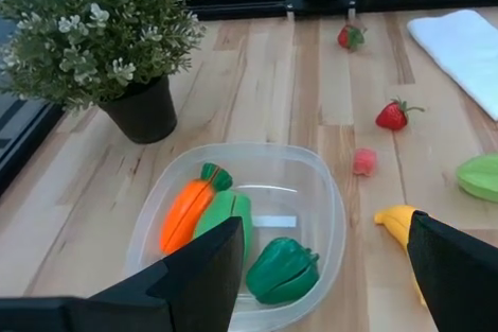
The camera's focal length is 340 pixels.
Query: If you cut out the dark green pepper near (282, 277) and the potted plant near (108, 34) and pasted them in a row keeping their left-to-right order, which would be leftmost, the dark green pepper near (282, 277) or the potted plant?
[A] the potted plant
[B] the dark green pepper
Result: A
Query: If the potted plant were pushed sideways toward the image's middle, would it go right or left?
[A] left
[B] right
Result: B
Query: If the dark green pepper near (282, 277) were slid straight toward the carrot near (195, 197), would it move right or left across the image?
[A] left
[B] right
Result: A
